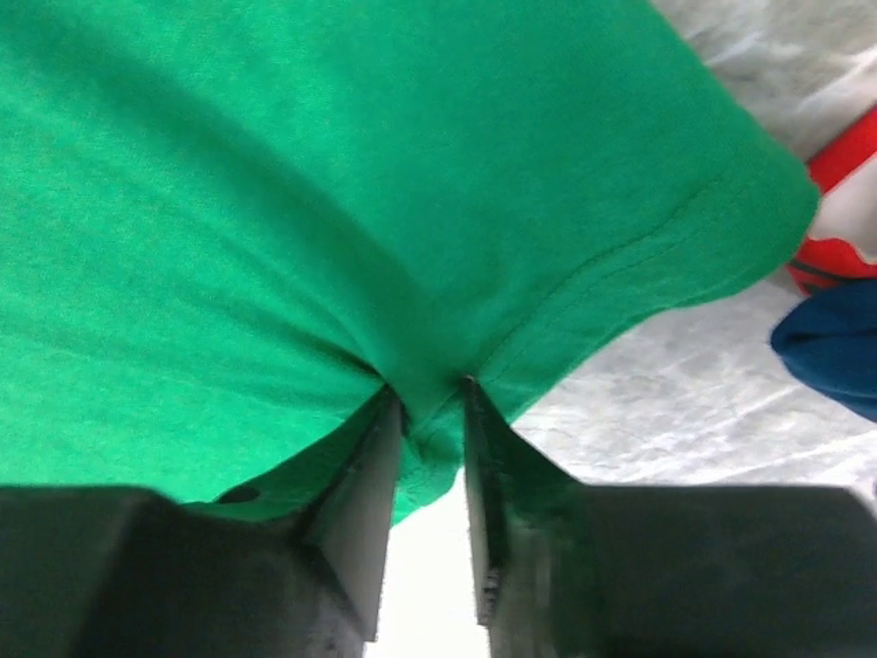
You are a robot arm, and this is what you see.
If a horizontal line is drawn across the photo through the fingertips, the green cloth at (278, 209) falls above it.
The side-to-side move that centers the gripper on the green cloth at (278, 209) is 2.8 centimeters left.
